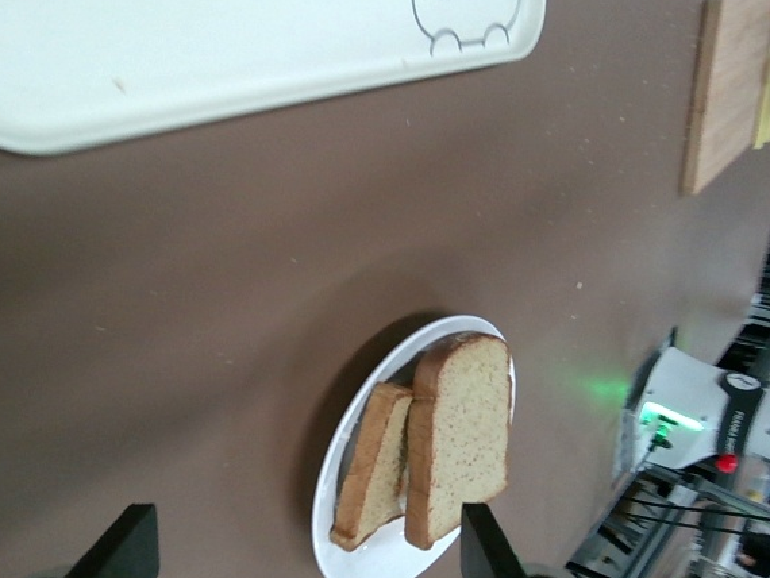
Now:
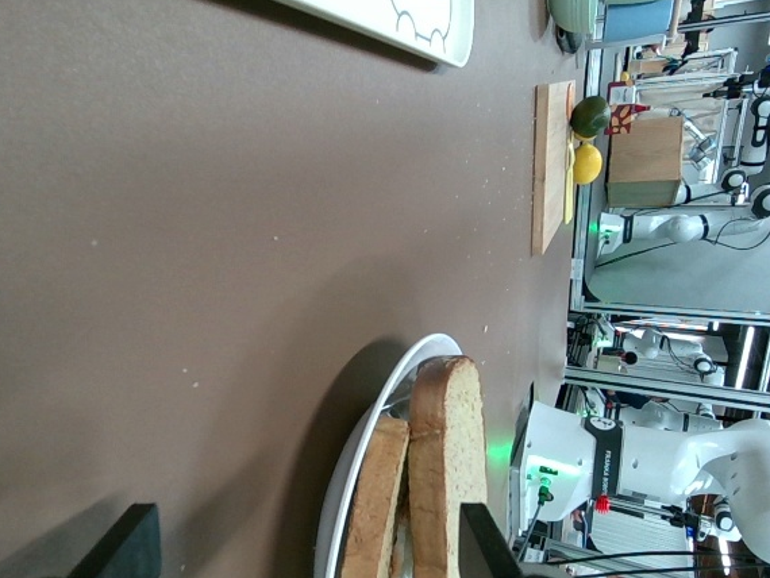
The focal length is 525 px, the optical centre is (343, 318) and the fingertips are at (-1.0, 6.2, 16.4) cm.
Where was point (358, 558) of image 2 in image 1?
[355, 477]
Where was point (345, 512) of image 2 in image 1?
[344, 446]
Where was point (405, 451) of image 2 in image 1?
[407, 408]
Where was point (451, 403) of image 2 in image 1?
[451, 376]
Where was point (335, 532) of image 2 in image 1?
[334, 458]
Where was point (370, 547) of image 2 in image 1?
[363, 472]
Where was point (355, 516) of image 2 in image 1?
[356, 449]
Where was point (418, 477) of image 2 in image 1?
[413, 429]
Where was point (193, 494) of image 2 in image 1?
[225, 433]
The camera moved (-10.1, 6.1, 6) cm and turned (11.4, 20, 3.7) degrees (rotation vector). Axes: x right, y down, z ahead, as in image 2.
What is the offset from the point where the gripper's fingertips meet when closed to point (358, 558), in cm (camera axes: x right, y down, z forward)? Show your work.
Match in image 1: (355, 477)
Lens distortion: small
Corrected for the turn = (355, 477) rotated by (-11.4, -20, -3.7) degrees = (173, 619)
Parallax in x = 173 - 358 = -185 px
Pixels from centre = 173 - 343 = -170 px
Depth = (focal length * move right - pixels from centre * move ahead) / parallax = (525 * (-10.1) - (-170) * 6) / (-185) = (-5302.5 - (-1020)) / (-185) = -4282.5 / (-185) = 23.1 cm
Right of the camera = (x - centre x) * depth / focal length = (358 - 343) * 23.1 / 525 = 0.7 cm
Down from the camera = (y - centre y) * depth / focal length = (558 - 318) * 23.1 / 525 = 10.6 cm
Offset = (right, down, depth) - fingertips = (0.7, 10.6, 23.1) - (-1.0, 6.2, 16.4) = (1.7, 4.4, 6.7) cm
Between the fingers? no
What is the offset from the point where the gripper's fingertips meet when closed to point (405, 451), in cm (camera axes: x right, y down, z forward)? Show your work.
Match in image 1: (407, 408)
Lens distortion: small
Corrected for the turn = (407, 408) rotated by (-11.4, -20, -3.7) degrees = (229, 526)
Parallax in x = 229 - 405 = -176 px
Pixels from centre = 229 - 343 = -114 px
Depth = (focal length * move right - pixels from centre * move ahead) / parallax = (525 * (-10.1) - (-114) * 6) / (-176) = (-5302.5 - (-684)) / (-176) = -4618.5 / (-176) = 26.2 cm
Right of the camera = (x - centre x) * depth / focal length = (405 - 343) * 26.2 / 525 = 3.1 cm
Down from the camera = (y - centre y) * depth / focal length = (451 - 318) * 26.2 / 525 = 6.6 cm
Offset = (right, down, depth) - fingertips = (3.1, 6.6, 26.2) - (-1.0, 6.2, 16.4) = (4.1, 0.4, 9.8) cm
Between the fingers? no
